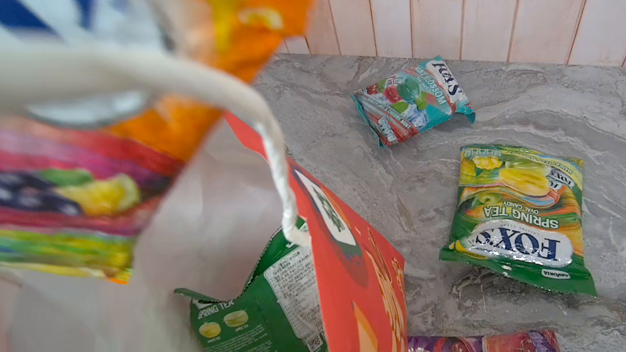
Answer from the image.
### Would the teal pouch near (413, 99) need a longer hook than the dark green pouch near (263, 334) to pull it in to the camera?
Yes

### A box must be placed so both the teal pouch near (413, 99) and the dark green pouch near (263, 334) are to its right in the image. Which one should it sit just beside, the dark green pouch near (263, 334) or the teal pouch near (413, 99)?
The dark green pouch

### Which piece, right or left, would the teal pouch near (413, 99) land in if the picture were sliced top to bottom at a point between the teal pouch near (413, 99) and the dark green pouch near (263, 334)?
Right

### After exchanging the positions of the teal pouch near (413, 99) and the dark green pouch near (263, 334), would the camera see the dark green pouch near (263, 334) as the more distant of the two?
Yes

